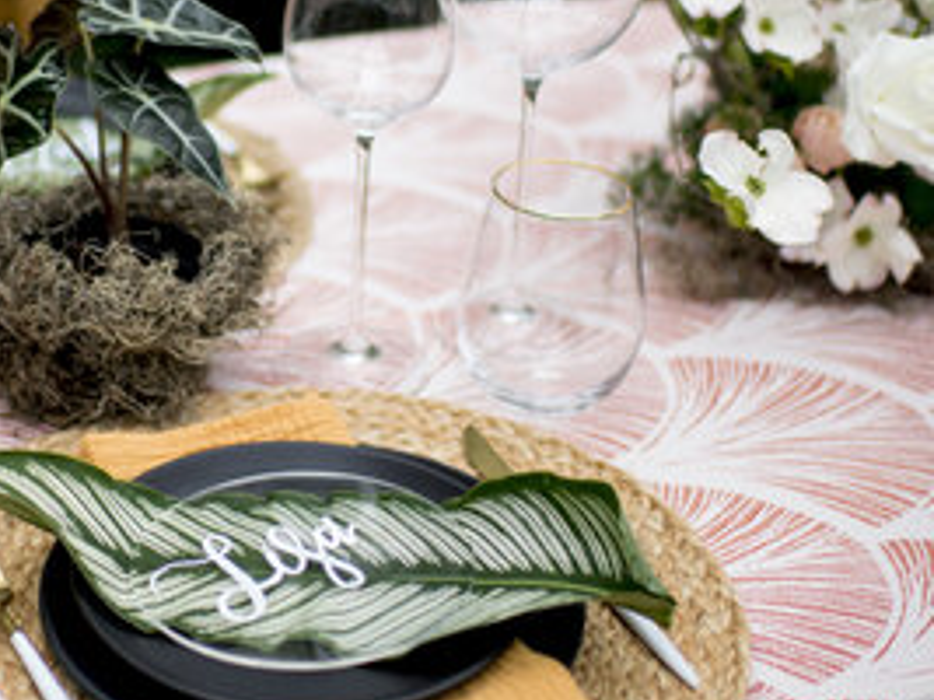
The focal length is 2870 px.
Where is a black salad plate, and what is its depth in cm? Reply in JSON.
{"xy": [274, 680], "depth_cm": 120.7}
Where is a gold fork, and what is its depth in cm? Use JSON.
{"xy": [47, 684], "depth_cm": 122.6}
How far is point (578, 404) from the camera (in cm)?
145.5
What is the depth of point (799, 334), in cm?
154.1
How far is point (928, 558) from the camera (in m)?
1.349
